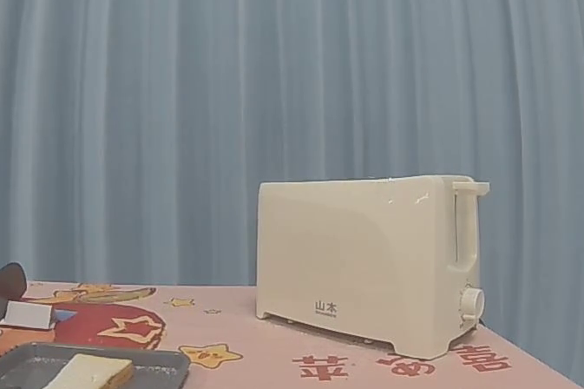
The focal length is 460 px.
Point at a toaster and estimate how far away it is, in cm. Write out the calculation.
Pixel: (378, 262)
Edge pixels: (369, 340), (373, 180)
Size in pixels = √((373 - 369)² + (340 - 180)²) = 160 px
Actual size ≈ 14.8 cm
Distance = focal length × actual size / size in pixels = 460 × 14.8 / 160 = 42.5 cm
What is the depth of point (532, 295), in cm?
114.0
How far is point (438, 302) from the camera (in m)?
0.368
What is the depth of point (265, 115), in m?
1.194
